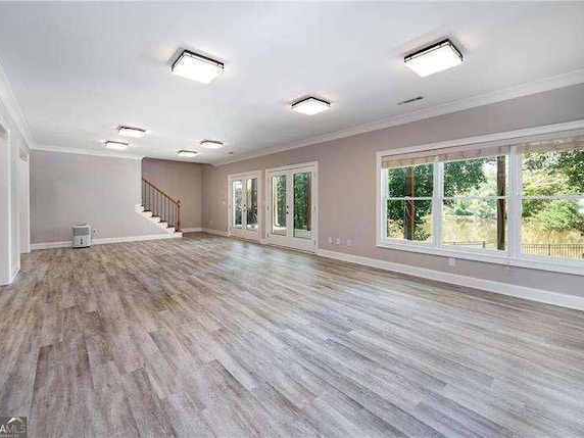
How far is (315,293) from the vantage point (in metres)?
3.93

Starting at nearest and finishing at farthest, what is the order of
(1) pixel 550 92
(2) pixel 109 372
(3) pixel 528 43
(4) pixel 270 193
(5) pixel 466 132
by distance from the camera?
(2) pixel 109 372 < (3) pixel 528 43 < (1) pixel 550 92 < (5) pixel 466 132 < (4) pixel 270 193

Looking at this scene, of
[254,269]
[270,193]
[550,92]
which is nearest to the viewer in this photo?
[550,92]

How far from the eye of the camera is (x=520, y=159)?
385cm

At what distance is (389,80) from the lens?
348cm

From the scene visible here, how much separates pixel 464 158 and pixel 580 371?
3.02 metres

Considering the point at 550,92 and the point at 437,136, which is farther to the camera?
the point at 437,136

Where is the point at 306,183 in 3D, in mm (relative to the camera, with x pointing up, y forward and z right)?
(905, 7108, 373)

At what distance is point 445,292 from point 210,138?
225 inches

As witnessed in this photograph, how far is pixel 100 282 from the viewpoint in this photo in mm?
4412

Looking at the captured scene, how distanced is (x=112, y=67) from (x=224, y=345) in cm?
321

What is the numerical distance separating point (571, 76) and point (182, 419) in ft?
16.9

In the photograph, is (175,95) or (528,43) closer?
(528,43)

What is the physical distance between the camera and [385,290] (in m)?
4.07

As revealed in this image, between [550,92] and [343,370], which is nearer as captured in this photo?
[343,370]

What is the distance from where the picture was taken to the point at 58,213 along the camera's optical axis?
25.1ft

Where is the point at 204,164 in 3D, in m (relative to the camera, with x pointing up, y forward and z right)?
(2.22, 11.49, -3.57)

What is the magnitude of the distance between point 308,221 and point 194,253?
2903 millimetres

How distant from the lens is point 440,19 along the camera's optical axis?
2.38 meters

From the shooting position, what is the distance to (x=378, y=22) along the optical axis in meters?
2.40

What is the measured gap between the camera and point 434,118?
459 centimetres

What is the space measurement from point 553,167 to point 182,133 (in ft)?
21.0

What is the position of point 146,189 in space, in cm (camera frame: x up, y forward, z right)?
(107, 1013, -526)
